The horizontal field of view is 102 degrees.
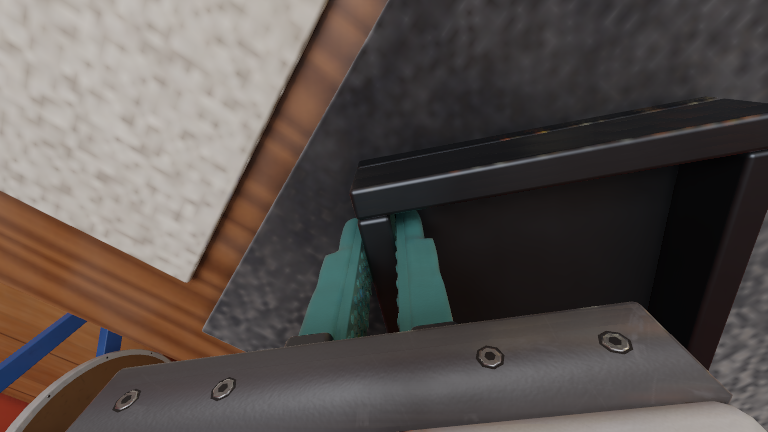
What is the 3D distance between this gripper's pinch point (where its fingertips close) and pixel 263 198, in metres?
0.069

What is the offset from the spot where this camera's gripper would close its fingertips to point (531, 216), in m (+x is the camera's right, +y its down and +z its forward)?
(0.069, -0.007, -0.004)

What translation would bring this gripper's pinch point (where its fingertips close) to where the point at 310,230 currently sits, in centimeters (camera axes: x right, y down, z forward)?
(-3.9, 0.0, 1.3)

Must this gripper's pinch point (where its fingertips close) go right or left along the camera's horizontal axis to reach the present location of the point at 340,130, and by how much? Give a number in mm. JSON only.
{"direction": "left", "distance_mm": 20}

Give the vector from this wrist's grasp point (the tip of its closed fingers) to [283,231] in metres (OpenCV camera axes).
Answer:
(-0.054, 0.001, 0.014)

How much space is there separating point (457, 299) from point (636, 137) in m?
0.107

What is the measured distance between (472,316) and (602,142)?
110mm

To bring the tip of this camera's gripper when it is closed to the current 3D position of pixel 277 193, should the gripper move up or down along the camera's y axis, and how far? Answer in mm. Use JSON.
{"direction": "up", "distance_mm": 19}

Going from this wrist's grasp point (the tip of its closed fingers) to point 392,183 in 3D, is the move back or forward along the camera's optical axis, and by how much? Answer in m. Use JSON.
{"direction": "back", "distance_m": 0.039}

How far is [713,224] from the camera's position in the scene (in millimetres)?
124

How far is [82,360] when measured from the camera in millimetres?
1390

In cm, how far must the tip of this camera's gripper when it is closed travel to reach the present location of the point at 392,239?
2.9

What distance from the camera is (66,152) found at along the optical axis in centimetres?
15.5

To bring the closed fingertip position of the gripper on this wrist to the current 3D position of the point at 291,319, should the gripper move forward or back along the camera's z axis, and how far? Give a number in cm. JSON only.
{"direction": "forward", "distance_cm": 4.1}

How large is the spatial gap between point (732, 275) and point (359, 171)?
0.158m

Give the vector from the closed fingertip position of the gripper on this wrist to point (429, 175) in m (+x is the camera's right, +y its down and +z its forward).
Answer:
(0.016, -0.022, -0.040)

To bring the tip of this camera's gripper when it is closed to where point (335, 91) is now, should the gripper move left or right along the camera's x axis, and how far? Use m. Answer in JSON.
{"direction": "left", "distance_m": 0.022}

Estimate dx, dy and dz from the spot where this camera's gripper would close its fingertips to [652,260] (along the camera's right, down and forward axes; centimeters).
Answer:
(13.4, 1.5, 0.5)

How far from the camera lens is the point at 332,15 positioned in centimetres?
13.0

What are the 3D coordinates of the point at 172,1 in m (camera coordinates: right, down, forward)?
(-0.084, -0.085, 0.125)
